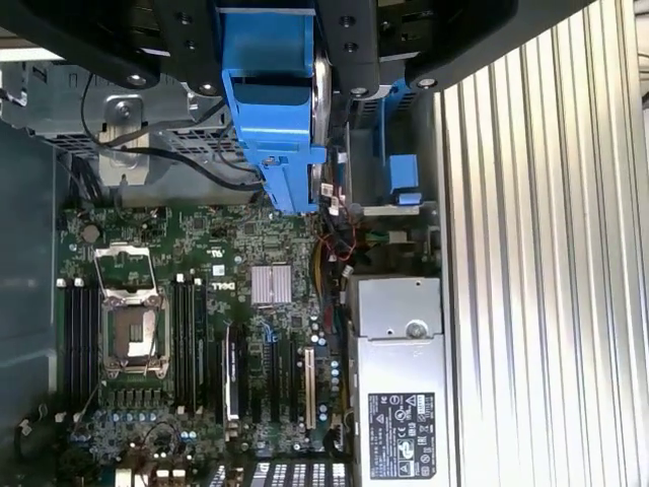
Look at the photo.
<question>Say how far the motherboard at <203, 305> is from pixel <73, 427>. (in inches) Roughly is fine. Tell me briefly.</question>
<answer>About 8 inches, straight-line.</answer>
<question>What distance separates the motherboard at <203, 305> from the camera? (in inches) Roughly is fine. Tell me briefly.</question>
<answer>Estimated at 18 inches.</answer>
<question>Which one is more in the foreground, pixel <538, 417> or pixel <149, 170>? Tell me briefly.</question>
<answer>Pixel <149, 170>.</answer>
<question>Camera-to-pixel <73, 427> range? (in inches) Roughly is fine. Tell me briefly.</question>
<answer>18 inches or so.</answer>
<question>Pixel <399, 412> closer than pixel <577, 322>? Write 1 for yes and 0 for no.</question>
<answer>1</answer>
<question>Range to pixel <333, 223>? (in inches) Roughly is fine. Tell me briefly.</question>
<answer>I'd estimate 16 inches.</answer>
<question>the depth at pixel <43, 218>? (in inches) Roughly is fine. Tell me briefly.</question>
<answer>About 18 inches from the camera.</answer>
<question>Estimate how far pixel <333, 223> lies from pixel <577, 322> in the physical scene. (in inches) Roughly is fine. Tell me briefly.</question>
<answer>Somewhere around 13 inches.</answer>
